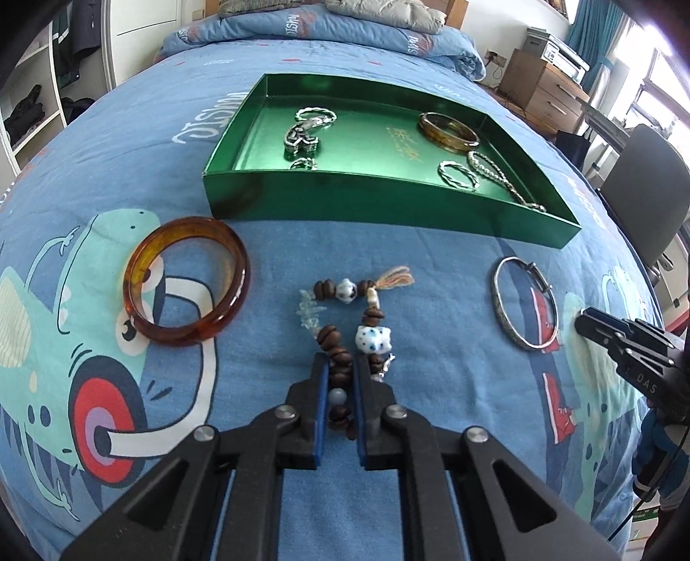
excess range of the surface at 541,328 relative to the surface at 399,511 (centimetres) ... 5.7
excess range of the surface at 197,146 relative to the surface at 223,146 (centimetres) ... 4.5
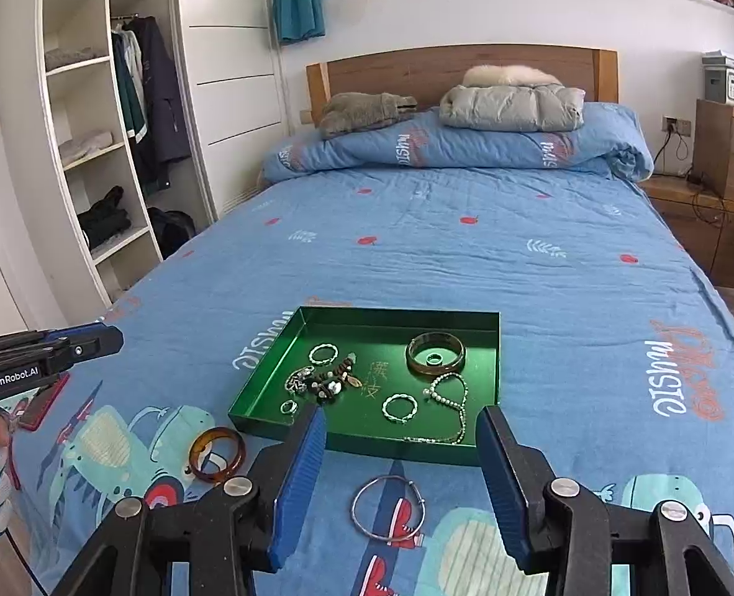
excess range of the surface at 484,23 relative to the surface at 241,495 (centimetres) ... 136.0
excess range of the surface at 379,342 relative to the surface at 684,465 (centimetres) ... 26.4
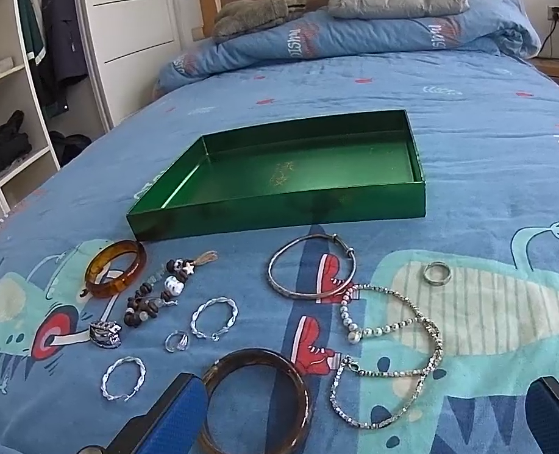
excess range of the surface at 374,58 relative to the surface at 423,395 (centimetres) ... 104.5
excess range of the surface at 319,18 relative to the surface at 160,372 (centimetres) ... 112.2
